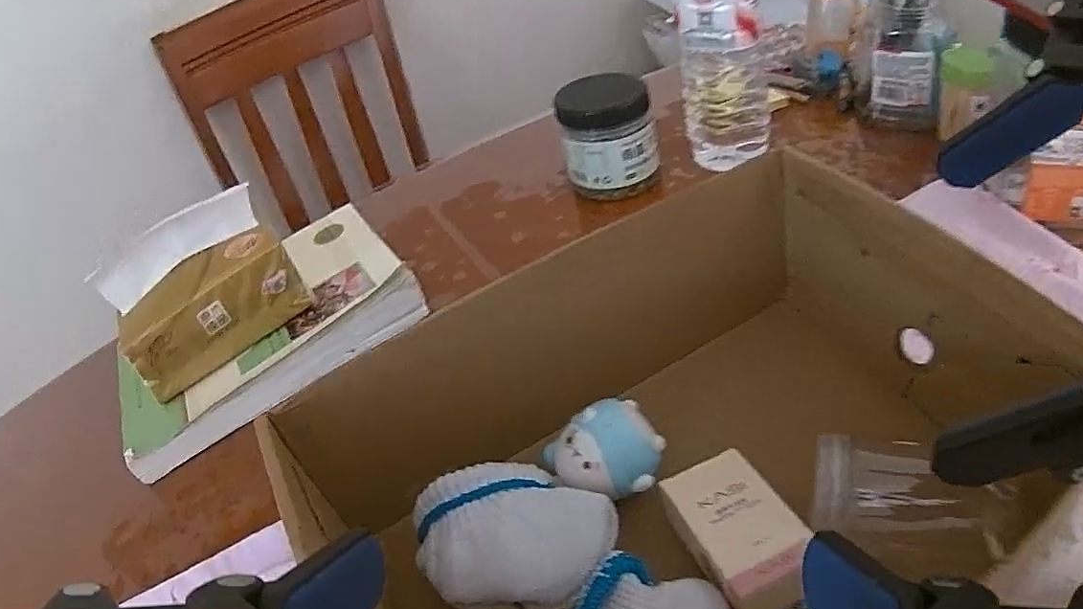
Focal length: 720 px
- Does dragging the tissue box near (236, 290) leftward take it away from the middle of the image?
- Yes.
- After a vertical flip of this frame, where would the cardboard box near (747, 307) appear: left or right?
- Right.
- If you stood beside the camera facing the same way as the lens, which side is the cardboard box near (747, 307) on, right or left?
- Right.
